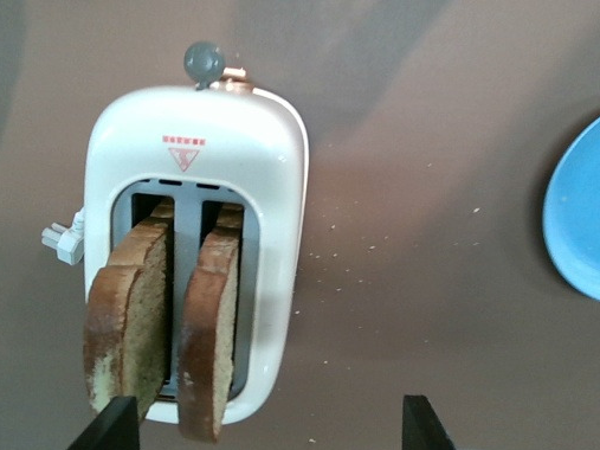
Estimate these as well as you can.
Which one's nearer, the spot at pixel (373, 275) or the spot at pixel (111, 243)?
The spot at pixel (111, 243)
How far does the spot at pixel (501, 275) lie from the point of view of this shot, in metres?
0.449 m
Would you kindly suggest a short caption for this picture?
Breakfast bread, crumbs and a robot gripper
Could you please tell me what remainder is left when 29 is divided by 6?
Dividing 29 by 6 leaves a remainder of 5.
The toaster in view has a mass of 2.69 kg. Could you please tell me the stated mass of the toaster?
The toaster's stated mass is 2.69 kg.
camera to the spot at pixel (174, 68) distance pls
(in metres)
0.400 m
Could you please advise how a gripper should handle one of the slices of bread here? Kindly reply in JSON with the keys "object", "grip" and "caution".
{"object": "slice of bread", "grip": "hold the exposed end gently across its flat faces", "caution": "use light force so it does not crush or tear, and pull it along the slot"}
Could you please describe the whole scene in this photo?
A white toaster with two slices of bread sticking out of its slots stands on a brownish surface, with its plug lying beside it. Crumbs are scattered to its right, and part of a round blue object shows at the right edge. Two dark gripper fingers are visible along the bottom of the view.
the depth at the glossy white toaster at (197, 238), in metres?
0.276 m
